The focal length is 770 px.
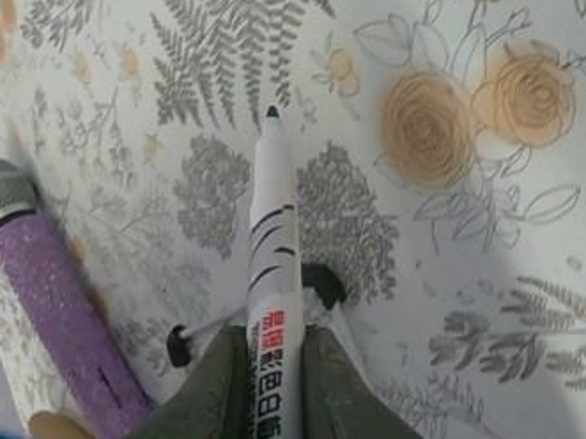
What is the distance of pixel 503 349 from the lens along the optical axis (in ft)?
0.82

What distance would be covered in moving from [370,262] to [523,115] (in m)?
0.09

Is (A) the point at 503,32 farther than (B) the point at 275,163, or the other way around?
(A) the point at 503,32

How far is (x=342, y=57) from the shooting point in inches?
10.80

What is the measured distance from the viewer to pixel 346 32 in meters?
0.27

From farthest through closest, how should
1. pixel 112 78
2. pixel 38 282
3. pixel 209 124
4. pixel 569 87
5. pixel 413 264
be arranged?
pixel 38 282, pixel 112 78, pixel 209 124, pixel 413 264, pixel 569 87

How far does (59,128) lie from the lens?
19.01 inches

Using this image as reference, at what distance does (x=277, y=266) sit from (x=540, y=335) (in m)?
0.13

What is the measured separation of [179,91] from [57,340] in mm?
206

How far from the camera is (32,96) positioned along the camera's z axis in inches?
19.83

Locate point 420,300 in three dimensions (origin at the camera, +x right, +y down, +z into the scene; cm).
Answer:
(4.5, 2.9, 27.5)

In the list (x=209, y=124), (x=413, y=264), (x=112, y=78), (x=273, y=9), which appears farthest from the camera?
(x=112, y=78)

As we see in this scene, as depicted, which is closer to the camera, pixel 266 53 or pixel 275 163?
pixel 275 163

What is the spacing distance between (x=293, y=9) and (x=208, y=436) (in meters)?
0.23

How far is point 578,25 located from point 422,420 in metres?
0.15

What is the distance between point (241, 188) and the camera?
34.3 centimetres

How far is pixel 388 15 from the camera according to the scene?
25.3 centimetres

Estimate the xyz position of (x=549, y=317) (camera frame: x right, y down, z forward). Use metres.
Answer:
(0.078, 0.030, 0.233)

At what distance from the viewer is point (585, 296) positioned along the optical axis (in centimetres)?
22.2

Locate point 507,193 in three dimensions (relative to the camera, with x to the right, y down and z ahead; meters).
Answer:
(0.065, -0.008, 0.235)

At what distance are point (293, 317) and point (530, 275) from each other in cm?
12.7

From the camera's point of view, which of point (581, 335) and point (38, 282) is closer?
point (581, 335)

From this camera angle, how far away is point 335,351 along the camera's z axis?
0.400 ft
